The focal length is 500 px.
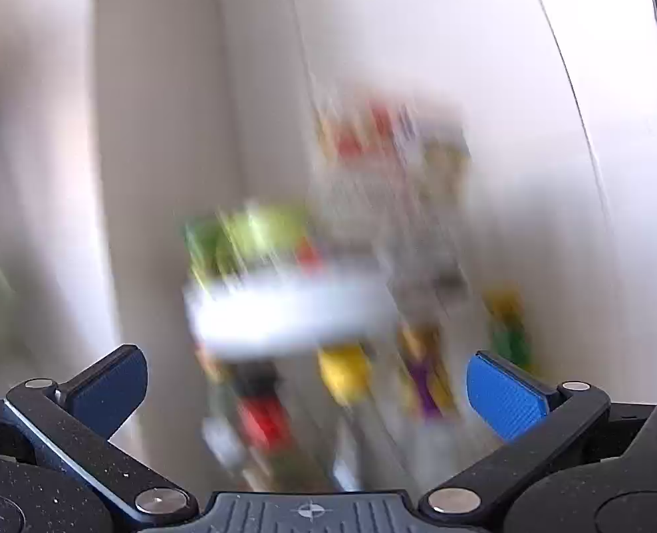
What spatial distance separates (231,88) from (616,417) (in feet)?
2.272

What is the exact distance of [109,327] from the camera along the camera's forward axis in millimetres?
449

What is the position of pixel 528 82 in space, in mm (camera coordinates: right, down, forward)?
(245, -220, 539)

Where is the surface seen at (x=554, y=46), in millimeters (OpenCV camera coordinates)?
(281, -265, 522)

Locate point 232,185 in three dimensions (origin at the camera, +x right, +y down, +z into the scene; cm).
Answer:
(-12.7, -10.7, 64.4)

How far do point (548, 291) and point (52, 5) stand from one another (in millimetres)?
695

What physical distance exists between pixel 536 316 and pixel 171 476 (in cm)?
44.3

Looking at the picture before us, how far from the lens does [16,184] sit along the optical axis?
0.510 meters

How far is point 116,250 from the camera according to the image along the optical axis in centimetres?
46.2

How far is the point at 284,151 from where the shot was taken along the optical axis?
26.24 inches

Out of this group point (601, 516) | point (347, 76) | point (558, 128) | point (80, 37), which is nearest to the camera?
point (601, 516)

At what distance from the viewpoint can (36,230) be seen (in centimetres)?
49.5

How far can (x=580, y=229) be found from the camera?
1.732 feet

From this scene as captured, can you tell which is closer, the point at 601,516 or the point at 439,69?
the point at 601,516

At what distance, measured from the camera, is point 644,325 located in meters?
0.498

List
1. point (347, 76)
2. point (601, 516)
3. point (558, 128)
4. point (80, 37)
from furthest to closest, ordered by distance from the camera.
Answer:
point (347, 76) → point (558, 128) → point (80, 37) → point (601, 516)

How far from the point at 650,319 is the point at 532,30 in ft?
1.237

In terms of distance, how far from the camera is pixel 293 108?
658mm

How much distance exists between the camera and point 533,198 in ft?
1.802

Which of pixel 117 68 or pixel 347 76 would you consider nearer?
pixel 117 68

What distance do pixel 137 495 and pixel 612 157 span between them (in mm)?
594

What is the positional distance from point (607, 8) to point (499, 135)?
22.8 centimetres
